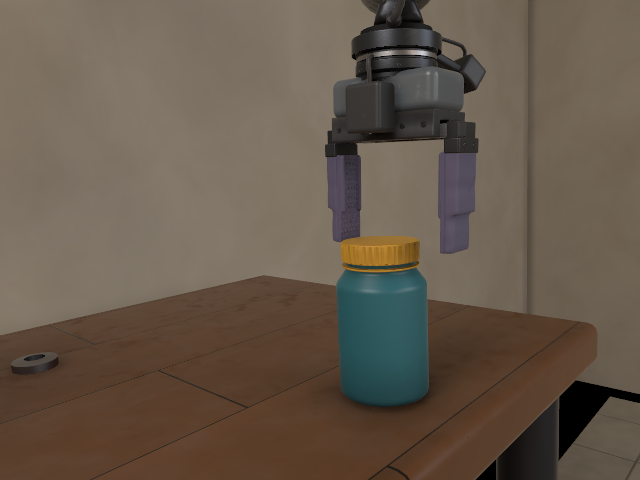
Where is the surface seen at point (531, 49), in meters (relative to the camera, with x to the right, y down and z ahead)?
(0.973, -0.876, 2.404)

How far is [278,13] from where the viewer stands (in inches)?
50.42

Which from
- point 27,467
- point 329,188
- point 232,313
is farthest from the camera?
point 232,313

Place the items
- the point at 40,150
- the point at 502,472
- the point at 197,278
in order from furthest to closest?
the point at 197,278 → the point at 40,150 → the point at 502,472

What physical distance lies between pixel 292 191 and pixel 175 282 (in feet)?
1.309

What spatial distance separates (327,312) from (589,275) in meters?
2.034

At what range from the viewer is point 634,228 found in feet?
7.255

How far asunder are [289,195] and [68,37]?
60.6 centimetres

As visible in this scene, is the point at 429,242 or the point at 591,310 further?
the point at 591,310

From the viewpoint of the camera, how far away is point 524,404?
0.453m

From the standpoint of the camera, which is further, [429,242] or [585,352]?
[429,242]

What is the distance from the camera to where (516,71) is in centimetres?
233.3

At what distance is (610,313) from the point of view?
2315mm

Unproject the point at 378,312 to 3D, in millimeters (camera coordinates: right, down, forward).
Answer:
(45, 56, 406)

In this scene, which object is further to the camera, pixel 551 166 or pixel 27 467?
pixel 551 166

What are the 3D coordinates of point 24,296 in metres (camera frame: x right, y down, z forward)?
(-0.504, 0.096, 0.892)

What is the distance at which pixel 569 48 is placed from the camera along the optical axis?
229.5 cm

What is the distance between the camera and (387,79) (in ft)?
1.275

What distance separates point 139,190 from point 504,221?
5.719ft

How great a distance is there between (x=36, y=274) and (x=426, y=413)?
762mm

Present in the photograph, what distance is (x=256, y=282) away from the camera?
0.941 metres

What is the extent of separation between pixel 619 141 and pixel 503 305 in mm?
849

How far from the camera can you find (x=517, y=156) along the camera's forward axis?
2.389 meters
